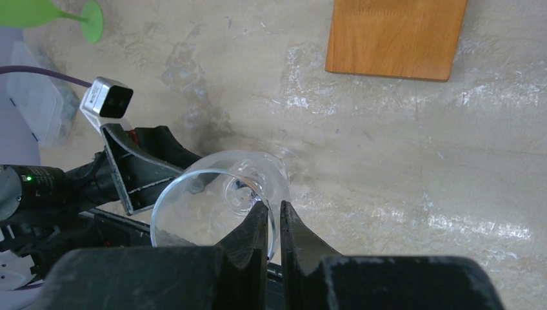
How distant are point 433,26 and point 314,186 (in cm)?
20.8

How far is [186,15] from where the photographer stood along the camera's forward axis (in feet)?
1.36

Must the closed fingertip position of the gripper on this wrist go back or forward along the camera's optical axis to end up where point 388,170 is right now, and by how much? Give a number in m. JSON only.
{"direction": "forward", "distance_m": 0.159}

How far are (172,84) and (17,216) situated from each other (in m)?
0.26

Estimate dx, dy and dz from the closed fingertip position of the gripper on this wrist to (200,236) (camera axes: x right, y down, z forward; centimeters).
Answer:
(-5.2, 2.7, 4.4)

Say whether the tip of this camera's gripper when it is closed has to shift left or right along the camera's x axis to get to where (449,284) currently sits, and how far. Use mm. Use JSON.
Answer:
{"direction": "right", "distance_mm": 21}

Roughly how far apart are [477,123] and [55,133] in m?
0.74

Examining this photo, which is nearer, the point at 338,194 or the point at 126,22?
the point at 338,194

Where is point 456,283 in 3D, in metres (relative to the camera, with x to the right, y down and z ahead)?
(0.020, 0.014, 0.031)

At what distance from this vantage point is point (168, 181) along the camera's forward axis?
30.1 centimetres

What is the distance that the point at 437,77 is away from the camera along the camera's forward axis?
25.5 centimetres

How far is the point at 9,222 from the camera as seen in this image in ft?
0.96

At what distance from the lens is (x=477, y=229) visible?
0.900ft

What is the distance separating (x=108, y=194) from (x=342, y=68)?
31.1 cm

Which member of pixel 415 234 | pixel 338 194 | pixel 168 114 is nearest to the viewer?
pixel 415 234

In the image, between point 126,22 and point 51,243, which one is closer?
point 51,243

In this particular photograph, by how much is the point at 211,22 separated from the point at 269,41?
0.335 ft

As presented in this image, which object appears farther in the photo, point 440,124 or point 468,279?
point 440,124

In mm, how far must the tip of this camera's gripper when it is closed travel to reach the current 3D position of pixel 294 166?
216

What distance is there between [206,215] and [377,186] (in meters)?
0.20

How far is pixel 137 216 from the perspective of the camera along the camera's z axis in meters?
0.55

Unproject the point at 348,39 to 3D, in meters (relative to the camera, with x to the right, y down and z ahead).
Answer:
(0.072, -0.123, 0.288)

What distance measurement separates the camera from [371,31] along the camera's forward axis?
0.907ft

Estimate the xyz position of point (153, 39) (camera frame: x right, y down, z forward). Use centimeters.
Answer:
(-20.4, -19.6, 45.4)

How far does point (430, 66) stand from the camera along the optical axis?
256 mm

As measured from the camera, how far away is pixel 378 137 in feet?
1.01

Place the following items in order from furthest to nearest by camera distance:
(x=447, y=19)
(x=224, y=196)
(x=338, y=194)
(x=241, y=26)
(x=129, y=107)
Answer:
1. (x=129, y=107)
2. (x=241, y=26)
3. (x=338, y=194)
4. (x=447, y=19)
5. (x=224, y=196)
